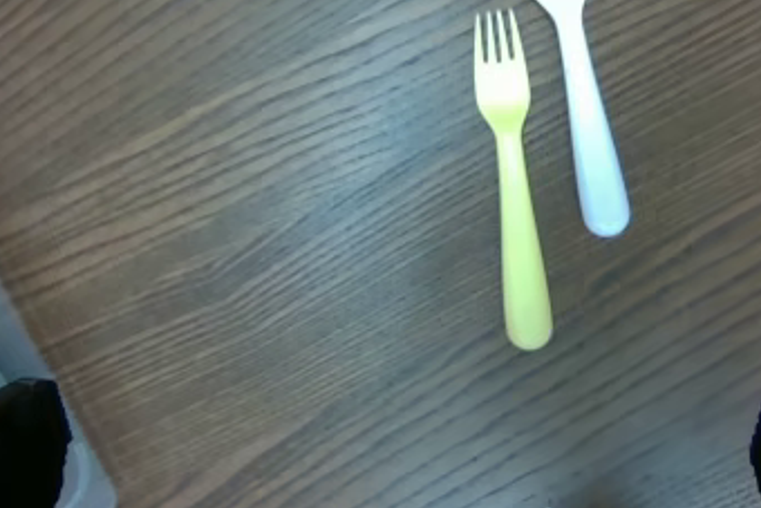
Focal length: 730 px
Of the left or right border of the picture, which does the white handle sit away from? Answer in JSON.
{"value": "left"}

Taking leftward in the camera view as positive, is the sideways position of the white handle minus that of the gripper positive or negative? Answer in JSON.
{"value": "negative"}

